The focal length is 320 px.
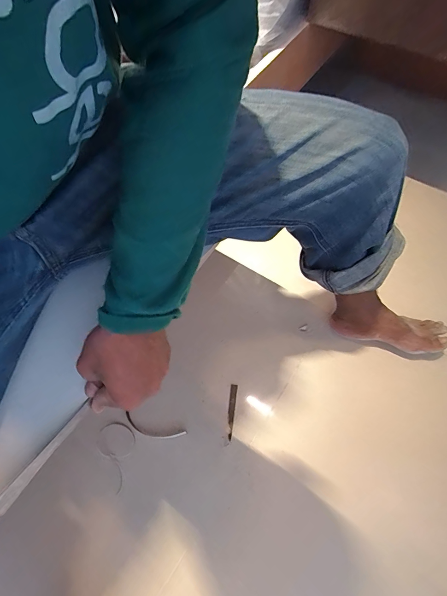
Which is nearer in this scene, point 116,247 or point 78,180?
point 116,247

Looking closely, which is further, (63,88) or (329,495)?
(329,495)

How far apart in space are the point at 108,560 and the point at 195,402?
31.6 cm

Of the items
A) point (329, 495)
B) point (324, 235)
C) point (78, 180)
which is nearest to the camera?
point (78, 180)

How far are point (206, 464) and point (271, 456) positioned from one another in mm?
130

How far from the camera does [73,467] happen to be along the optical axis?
64.0 cm

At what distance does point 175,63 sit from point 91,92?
59 millimetres

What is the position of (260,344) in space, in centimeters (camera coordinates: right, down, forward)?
(8.4, 10.8, 72.7)

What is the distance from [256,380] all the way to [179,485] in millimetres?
257

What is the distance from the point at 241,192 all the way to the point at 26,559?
0.734m

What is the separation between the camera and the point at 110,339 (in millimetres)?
288

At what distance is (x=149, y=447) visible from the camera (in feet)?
2.142

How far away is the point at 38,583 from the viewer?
21.95 inches

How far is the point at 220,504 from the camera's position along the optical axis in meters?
0.603

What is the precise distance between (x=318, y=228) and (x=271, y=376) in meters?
0.397

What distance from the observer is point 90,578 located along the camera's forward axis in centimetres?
57.1

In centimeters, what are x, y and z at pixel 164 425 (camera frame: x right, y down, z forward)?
(-12.4, 27.0, 66.8)

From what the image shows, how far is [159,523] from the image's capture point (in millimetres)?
604

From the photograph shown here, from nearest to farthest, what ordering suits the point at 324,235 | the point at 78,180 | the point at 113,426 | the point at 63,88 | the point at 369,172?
the point at 63,88 → the point at 78,180 → the point at 369,172 → the point at 324,235 → the point at 113,426

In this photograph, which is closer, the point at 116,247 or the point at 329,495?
the point at 116,247

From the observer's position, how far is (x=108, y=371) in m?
0.294

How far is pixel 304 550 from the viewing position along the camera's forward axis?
55.6 cm

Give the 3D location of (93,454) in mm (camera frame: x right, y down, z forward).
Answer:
(-266, 322, 649)
